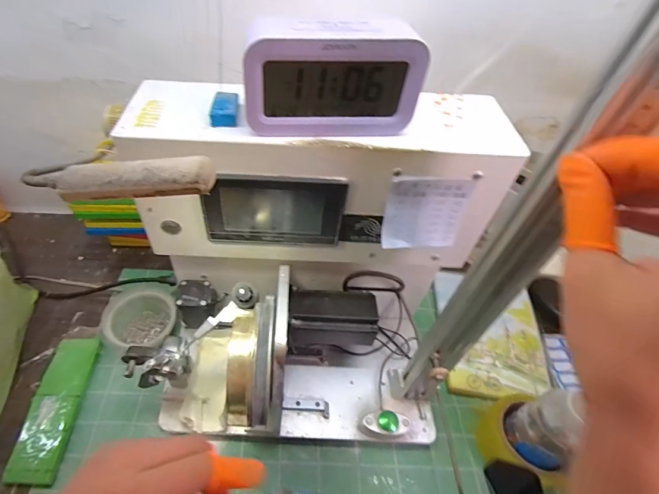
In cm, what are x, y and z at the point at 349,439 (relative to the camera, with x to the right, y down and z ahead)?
(2.2, 23.9, 46.6)

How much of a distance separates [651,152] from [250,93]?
238 mm

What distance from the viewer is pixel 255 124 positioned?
0.298 metres

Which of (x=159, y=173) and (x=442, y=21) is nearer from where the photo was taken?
(x=159, y=173)

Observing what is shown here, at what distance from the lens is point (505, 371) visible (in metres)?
0.555

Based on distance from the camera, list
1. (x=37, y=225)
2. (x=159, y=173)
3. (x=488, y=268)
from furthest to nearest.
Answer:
(x=37, y=225)
(x=488, y=268)
(x=159, y=173)

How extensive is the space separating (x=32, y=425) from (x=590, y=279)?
57.5 centimetres

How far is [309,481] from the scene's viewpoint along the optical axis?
0.443 m

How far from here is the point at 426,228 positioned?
375 millimetres

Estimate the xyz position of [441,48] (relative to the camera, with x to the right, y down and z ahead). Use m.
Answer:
(0.143, -0.261, 0.509)

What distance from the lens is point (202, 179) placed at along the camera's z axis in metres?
0.202

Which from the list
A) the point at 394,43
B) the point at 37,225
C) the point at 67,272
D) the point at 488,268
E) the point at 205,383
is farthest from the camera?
the point at 37,225

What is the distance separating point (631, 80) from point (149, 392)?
557 millimetres

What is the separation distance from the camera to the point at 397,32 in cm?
27.3

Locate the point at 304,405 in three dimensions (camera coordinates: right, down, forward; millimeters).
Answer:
(-35, 203, 475)

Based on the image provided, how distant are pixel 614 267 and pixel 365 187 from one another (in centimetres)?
19.2

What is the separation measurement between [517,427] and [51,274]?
0.718 meters

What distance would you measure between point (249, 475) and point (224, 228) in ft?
0.717

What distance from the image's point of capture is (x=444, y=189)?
352 millimetres

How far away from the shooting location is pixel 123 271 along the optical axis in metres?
0.592

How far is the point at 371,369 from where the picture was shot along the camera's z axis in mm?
528

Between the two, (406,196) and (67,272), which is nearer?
(406,196)

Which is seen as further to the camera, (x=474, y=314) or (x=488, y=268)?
(x=474, y=314)
